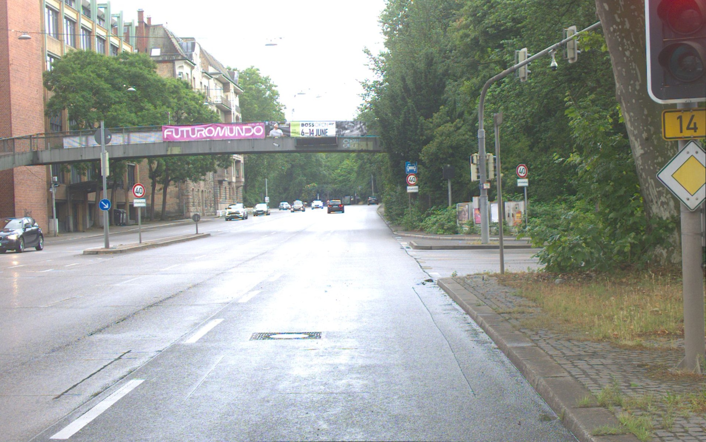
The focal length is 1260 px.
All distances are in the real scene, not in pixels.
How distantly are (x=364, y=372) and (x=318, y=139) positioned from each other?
63205mm

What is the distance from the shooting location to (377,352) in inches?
513

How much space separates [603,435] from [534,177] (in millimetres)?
46277

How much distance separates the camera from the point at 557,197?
191 ft

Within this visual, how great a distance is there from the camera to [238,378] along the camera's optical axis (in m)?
11.1

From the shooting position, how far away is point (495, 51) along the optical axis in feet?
227

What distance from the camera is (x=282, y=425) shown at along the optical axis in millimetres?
8781

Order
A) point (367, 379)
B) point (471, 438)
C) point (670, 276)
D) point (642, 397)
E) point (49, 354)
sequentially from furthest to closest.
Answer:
point (670, 276) > point (49, 354) > point (367, 379) > point (642, 397) > point (471, 438)

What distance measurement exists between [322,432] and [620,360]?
3.56 meters

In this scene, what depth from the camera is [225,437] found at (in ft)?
27.5

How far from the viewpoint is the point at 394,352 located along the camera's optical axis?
13065mm

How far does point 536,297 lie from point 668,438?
34.8ft

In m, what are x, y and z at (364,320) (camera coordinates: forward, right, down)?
(16.76, 0.18, 1.37)

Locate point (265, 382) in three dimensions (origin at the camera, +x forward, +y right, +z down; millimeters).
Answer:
(10926, -740, 1430)

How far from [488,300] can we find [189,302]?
509 centimetres

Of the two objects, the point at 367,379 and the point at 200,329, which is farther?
the point at 200,329

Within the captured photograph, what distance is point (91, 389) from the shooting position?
10.6 m

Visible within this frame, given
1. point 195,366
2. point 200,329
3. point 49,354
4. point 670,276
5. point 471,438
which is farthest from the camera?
point 670,276

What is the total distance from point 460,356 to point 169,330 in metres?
4.82

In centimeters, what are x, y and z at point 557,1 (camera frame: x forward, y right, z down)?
(5482, 901, -928)

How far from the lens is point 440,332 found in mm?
14952

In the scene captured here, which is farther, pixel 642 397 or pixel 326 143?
pixel 326 143

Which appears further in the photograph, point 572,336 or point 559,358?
point 572,336
